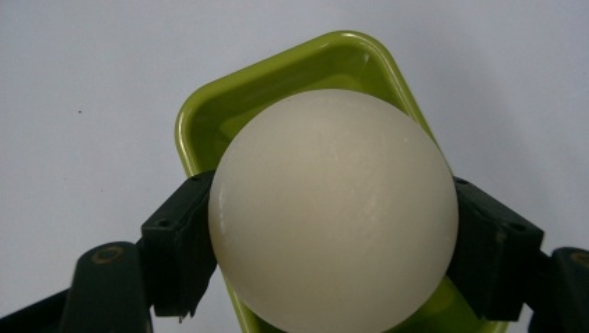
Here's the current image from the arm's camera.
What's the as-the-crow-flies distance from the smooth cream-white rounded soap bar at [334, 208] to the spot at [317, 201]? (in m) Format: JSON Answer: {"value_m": 0.004}
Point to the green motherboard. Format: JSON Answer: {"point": null}
